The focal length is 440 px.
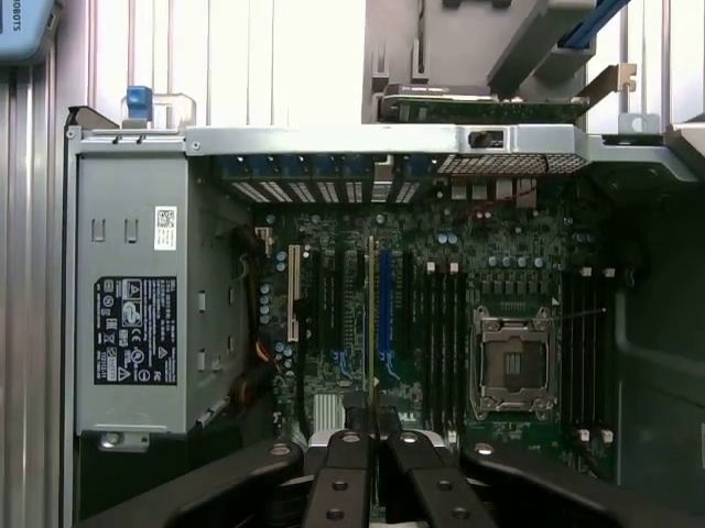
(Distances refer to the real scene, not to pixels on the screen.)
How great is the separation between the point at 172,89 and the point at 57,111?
4.54 inches

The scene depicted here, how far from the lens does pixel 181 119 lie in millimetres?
285

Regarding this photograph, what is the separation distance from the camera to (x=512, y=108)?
0.338m

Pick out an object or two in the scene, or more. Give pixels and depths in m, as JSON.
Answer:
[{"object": "table slats", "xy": [242, 54], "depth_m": 0.421}]

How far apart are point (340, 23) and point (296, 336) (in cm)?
30.1

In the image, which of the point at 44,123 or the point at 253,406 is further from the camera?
the point at 44,123

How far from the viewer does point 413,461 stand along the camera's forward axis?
0.096 metres

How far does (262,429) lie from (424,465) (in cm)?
27.5

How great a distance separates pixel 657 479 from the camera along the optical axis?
335 millimetres

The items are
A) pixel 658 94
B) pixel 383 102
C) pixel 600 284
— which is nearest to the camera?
pixel 383 102

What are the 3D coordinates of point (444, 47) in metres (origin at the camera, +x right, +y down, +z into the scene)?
(0.088, -0.209, 0.406)

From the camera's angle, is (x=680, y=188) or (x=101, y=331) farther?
(x=680, y=188)

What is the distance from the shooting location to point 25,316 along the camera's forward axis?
1.371 ft

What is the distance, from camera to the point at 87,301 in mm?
255

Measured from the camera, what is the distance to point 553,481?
8.6 centimetres

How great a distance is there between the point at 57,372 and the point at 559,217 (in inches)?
19.66

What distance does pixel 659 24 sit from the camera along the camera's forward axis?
41.4 centimetres

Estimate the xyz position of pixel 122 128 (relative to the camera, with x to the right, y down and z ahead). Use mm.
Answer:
(-138, -85, 259)
